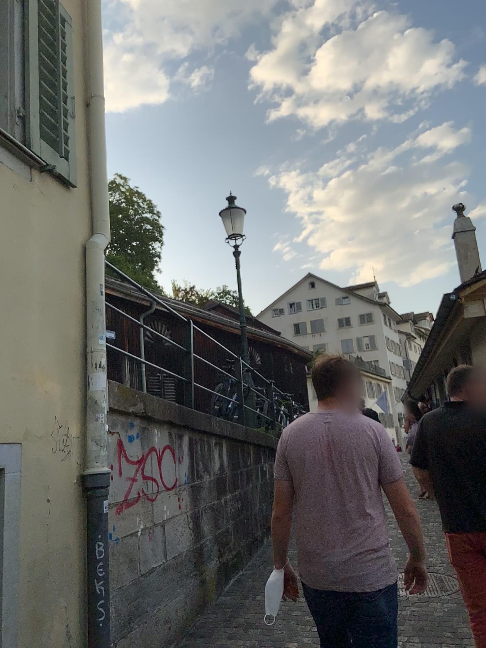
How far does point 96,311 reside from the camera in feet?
10.4

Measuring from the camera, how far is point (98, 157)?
3.63 metres

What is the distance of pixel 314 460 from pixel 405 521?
0.42 metres

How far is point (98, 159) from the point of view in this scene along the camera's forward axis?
3625 millimetres

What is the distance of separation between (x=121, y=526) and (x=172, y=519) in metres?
0.91

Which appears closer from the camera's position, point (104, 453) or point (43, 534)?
point (43, 534)

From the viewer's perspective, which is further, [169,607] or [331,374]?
[169,607]

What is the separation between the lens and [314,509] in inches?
86.4

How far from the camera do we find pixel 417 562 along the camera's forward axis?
2229 millimetres

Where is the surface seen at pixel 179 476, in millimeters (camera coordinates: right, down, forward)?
(-531, 1270, 4492)

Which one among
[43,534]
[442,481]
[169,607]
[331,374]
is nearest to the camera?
[331,374]

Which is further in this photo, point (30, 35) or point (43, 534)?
point (30, 35)

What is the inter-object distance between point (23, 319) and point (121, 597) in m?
1.79

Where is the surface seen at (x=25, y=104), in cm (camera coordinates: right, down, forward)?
(-115, -115, 285)

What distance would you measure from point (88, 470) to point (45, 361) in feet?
2.23

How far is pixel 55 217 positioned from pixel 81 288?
420 millimetres

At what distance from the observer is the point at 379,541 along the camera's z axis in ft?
7.02

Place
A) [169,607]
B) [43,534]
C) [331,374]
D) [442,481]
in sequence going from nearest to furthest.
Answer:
[331,374]
[43,534]
[442,481]
[169,607]

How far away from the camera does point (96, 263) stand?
128 inches

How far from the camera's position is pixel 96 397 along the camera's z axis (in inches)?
122

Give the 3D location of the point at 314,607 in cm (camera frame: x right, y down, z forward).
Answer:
(28, 116, 221)

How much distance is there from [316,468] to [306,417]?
0.23 meters

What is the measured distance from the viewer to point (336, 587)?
210 centimetres
